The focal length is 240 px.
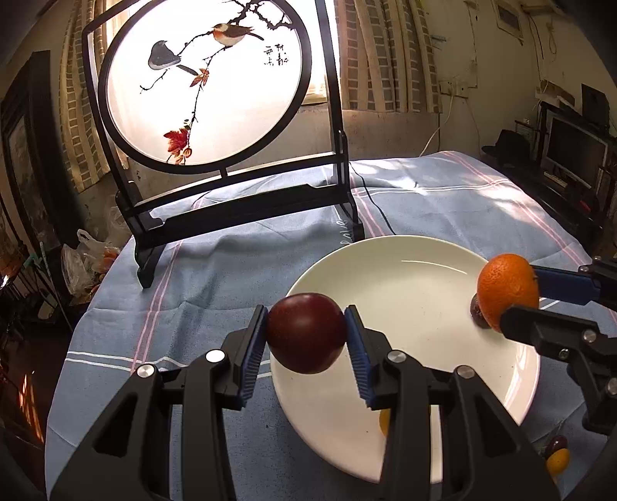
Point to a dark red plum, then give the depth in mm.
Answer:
(307,338), 100 mm

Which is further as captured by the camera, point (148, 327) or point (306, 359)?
point (148, 327)

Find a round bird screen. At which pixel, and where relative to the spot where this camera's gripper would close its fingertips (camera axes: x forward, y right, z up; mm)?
[204,80], offset (95, -129, 258)

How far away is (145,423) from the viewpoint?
0.04 meters

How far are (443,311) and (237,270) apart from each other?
259mm

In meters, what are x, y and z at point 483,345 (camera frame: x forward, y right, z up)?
(0.170, 0.174, -0.090)

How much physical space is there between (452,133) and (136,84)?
1223mm

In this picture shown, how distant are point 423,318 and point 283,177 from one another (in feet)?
1.37

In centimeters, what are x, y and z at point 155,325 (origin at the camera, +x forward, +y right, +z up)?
(24.7, -18.9, -9.1)

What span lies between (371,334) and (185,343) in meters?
0.21

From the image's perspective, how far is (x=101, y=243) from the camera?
79.2cm

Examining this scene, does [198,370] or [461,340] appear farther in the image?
[461,340]

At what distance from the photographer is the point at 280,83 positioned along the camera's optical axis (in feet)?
0.84

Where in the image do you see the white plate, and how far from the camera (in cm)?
(408,277), 25.1 cm

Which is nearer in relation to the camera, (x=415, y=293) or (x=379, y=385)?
(x=379, y=385)

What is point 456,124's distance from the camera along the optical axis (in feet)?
2.82

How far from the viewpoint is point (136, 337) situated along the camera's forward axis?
233 millimetres

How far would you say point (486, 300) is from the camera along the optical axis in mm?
91

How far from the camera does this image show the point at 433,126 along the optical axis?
2.866ft

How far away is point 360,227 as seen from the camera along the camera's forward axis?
0.33 meters
